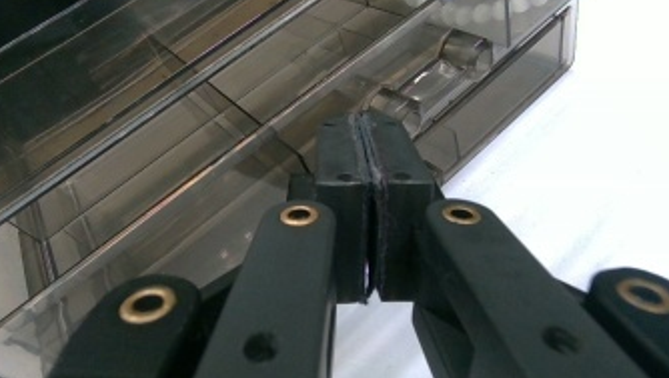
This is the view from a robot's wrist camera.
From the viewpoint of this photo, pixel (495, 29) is 16.4 centimeters away.
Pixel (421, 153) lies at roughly 17.3 centimeters from the camera.
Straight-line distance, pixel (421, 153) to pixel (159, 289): 12.8 centimeters.
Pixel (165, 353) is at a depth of 5.4 centimeters.
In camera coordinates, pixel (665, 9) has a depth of 22.0 centimeters.
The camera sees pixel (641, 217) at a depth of 15.7 centimeters.
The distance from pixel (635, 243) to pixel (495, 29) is 9.2 centimeters.
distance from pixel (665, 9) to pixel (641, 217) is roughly 13.4 centimeters
